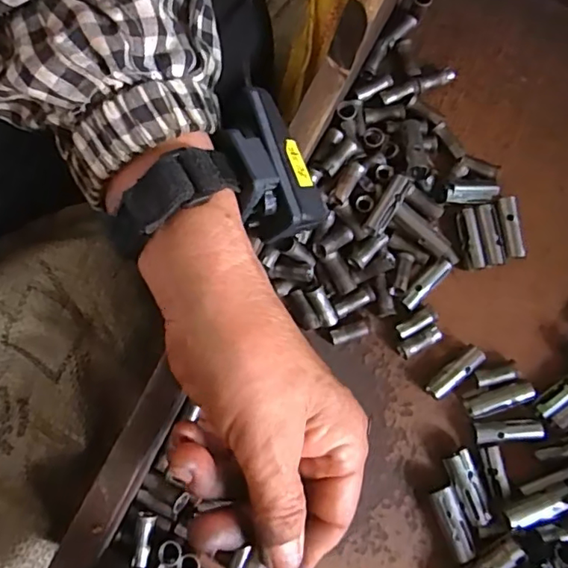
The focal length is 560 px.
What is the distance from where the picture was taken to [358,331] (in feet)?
1.07

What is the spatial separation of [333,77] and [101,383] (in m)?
0.22

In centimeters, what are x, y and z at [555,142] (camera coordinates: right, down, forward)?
(16.8, -8.9, 35.5)

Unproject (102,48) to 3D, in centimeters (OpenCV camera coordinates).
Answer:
(-7.6, -9.8, 22.1)

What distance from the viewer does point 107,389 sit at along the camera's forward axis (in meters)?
0.32

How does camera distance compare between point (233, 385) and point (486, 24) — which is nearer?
point (233, 385)

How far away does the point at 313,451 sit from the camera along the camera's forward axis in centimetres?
22.8

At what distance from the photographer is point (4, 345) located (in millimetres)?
319

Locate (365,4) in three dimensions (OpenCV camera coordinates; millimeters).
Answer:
(40, -139, 271)

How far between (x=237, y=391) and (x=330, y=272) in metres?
0.13

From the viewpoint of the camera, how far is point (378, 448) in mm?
325

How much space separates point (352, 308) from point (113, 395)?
14.8 cm

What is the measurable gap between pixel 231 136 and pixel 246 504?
16.0 cm

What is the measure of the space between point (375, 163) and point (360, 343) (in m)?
0.11

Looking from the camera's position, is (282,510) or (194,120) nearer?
(282,510)

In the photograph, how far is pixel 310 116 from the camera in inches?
11.56

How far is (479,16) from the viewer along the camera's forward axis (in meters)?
0.37

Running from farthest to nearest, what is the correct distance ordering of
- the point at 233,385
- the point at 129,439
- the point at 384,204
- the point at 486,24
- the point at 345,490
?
the point at 486,24 > the point at 384,204 > the point at 129,439 > the point at 345,490 > the point at 233,385

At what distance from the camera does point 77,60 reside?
22.3cm

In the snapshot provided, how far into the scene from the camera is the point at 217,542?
0.730 ft

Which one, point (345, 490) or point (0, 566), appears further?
point (0, 566)

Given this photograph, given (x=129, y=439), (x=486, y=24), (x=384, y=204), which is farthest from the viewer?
(x=486, y=24)

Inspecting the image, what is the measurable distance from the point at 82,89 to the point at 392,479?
25.8cm
